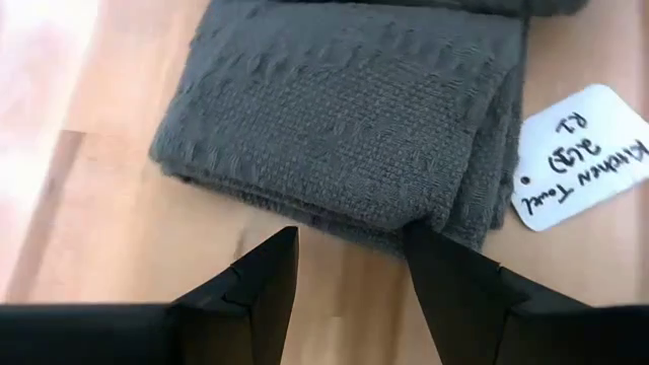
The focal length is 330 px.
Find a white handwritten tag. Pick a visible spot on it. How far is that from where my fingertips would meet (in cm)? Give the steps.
Where the fingertips would meet: at (357, 242), depth ≈ 11.0 cm
White handwritten tag: at (593, 152), depth ≈ 11.0 cm
Ahead = object depth - fingertip depth = 11.0 - 11.0 = 0.0 cm
Right of the fingertips ≈ 8.1 cm
Down from the fingertips ≈ -3.0 cm
Straight-line distance = √(ahead² + right² + down²) = √(0.0² + 8.1² + (-3.0)²) = 8.6 cm
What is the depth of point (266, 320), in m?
0.066
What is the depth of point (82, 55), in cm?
14.5
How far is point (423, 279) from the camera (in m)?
0.093
